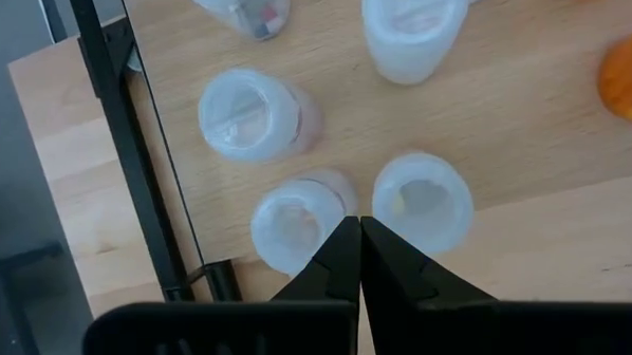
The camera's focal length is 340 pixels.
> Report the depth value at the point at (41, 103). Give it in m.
That's 0.383m.
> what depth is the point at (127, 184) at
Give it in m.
Maybe 0.351m.
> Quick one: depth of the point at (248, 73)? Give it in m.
I'd say 0.116m.
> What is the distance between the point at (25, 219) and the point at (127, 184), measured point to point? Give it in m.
Around 1.527m.
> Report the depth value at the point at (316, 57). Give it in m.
About 0.168m from the camera.
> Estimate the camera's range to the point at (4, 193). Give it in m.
Roughly 1.471m.
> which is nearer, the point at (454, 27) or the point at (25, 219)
The point at (454, 27) is closest.
